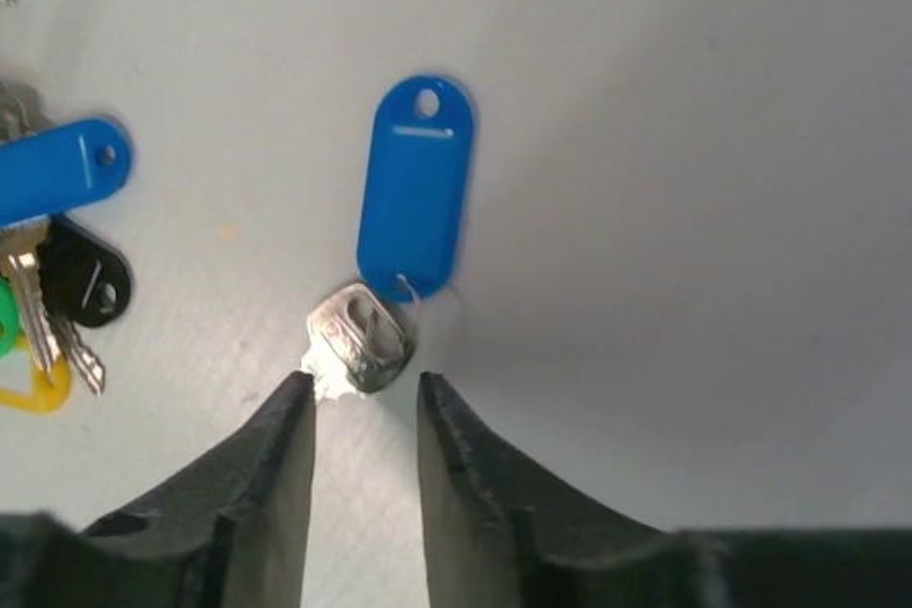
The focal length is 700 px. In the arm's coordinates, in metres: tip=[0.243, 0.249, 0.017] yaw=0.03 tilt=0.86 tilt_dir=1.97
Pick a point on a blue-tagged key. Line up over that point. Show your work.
Blue-tagged key: pixel (52, 173)
Spot straight below the gripper: (383, 375)
Offset right in the image ≈ -0.090 m
Offset up in the image ≈ 0.049 m
Image right, in the arm's axes = (cos(yaw), sin(yaw)) = (cos(0.03), sin(0.03)) = (1.000, 0.030)
Image up, in the arm's axes = (-sin(yaw), cos(yaw)) = (-0.030, 1.000)
Move = offset right × image right + offset up × image up = -0.090 × (1.000, 0.030) + 0.049 × (-0.030, 1.000) = (-0.091, 0.046) m
Target = tip + move = (0.243, 0.249) + (-0.091, 0.046) = (0.152, 0.295) m
Length of the move = √((-0.091)² + 0.046²) = 0.102 m
Lined up before moving (within 0.02 m)? 0.102 ≥ 0.02, so no
